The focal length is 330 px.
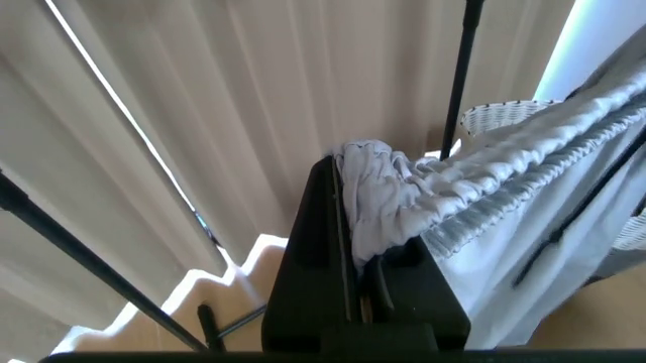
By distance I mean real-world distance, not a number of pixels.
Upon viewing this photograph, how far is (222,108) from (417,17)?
52.3cm

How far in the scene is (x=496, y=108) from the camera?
84.6cm

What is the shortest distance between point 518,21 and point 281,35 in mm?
771

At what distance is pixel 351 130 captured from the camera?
3.229ft

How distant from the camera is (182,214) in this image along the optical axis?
0.856 meters

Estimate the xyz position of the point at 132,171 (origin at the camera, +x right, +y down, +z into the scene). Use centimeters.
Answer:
(-41.7, -1.7, 74.3)

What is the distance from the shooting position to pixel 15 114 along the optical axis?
1.898ft

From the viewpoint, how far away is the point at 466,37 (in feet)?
1.903

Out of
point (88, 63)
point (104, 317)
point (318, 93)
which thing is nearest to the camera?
point (88, 63)

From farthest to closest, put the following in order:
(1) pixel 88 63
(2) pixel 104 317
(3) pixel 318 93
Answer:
(2) pixel 104 317
(3) pixel 318 93
(1) pixel 88 63

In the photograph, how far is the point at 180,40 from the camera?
618mm

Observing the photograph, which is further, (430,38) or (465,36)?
(430,38)

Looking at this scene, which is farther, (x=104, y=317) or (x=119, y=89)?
(x=104, y=317)

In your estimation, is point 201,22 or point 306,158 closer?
point 201,22

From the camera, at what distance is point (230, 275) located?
1.104 metres

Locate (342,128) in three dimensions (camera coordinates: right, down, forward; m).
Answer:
(0.073, -0.150, 0.971)

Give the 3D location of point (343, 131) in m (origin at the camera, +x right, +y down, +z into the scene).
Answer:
(0.076, -0.142, 0.979)

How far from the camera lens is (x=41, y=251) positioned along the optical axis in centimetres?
77.9

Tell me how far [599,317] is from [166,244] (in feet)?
4.039

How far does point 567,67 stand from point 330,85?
3.062 ft

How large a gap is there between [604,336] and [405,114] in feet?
2.635

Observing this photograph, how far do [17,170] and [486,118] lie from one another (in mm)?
1035

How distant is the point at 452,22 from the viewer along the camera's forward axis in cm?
88.0
